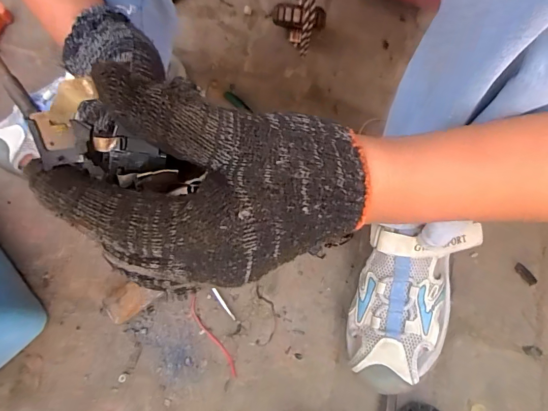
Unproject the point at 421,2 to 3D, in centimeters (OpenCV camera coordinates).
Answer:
(20.9, -28.8, 53.8)

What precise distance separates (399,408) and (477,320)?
0.147 metres

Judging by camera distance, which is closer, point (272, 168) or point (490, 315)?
point (272, 168)

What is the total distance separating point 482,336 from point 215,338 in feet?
1.075

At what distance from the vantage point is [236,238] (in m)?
0.141

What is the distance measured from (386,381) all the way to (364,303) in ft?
0.269

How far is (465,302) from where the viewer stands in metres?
0.482

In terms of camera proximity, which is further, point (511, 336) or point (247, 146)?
point (511, 336)

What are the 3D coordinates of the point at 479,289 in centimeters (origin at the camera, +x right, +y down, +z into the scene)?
(26.2, 10.7, 48.6)

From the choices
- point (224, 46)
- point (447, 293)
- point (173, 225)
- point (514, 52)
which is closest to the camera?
point (173, 225)

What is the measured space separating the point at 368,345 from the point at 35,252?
0.416 metres

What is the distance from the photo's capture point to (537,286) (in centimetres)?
49.0

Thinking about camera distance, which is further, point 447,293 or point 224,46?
point 224,46

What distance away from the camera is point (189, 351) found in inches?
17.99

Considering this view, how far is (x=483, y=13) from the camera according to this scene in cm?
17.8

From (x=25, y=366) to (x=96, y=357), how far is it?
0.262 feet

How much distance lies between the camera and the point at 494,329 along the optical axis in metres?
0.471

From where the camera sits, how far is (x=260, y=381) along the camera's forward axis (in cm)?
45.0

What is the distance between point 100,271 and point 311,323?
0.271 meters

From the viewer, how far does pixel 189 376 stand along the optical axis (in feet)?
1.472

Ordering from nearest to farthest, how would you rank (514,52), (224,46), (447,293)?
(514,52)
(447,293)
(224,46)

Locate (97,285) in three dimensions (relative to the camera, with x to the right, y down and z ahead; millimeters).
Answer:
(-219, 100, 473)

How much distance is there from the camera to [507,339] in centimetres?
46.7
